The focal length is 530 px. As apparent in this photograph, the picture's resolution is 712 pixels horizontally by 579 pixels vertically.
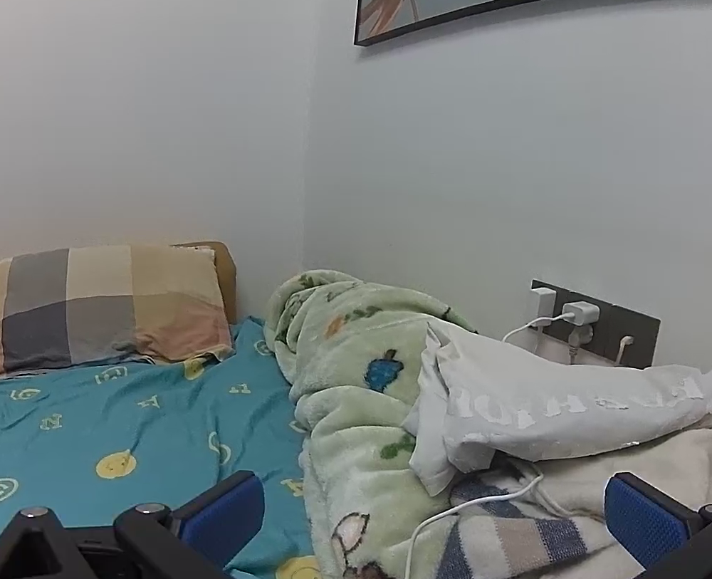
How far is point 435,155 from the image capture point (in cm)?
111.7

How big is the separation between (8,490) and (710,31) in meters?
1.213

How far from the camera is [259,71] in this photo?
156.1 centimetres

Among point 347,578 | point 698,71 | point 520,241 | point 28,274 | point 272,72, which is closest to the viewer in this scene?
point 347,578

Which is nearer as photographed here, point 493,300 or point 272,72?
point 493,300

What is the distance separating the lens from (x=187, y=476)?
2.368 ft

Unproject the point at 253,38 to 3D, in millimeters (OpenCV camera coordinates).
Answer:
(-344, -790, 1522)

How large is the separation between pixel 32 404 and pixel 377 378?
2.334 feet

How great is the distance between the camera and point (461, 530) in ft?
1.260

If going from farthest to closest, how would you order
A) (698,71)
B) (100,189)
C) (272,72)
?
(272,72), (100,189), (698,71)

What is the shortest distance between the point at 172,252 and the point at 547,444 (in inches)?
47.24

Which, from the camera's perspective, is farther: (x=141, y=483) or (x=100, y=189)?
(x=100, y=189)

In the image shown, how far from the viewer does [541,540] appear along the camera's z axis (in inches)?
13.65

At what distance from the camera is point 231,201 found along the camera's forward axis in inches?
63.33

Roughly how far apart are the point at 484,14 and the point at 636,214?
0.547 metres

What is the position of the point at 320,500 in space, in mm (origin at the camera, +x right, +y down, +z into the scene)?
(-47, 244, 586)

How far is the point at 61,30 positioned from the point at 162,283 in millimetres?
838

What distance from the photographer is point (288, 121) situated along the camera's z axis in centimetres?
164.0

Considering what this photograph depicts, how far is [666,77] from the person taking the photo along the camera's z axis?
63.7 cm

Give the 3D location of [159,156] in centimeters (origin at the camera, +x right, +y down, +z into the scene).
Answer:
(-59.0, -40.2, 147.3)

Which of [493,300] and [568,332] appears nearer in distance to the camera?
[568,332]

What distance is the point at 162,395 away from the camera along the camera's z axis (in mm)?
975

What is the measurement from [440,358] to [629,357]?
0.333 metres
